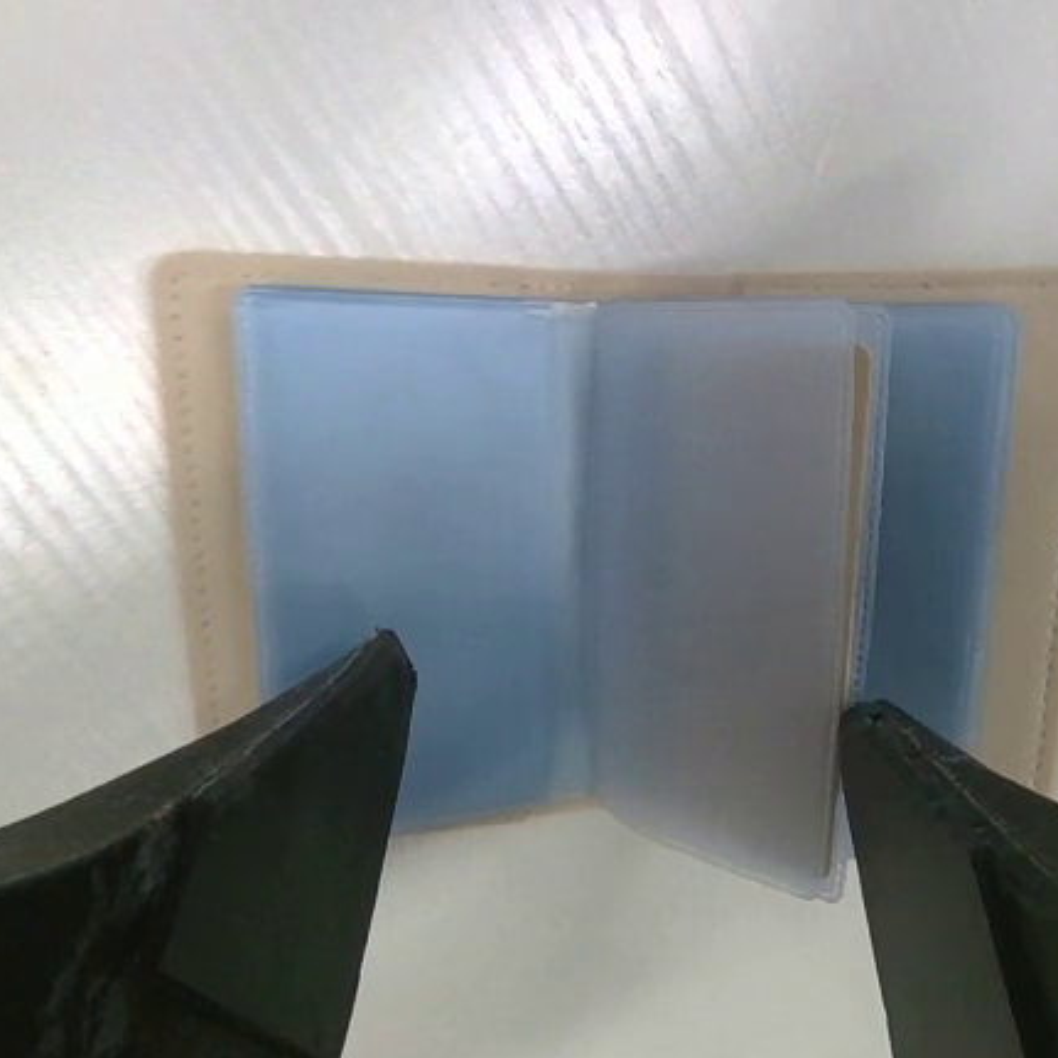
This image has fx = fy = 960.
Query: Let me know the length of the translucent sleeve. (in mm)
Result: 91mm
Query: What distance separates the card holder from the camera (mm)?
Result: 161mm
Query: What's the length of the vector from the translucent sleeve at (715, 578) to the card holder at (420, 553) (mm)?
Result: 51mm
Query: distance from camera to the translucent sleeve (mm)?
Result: 148mm
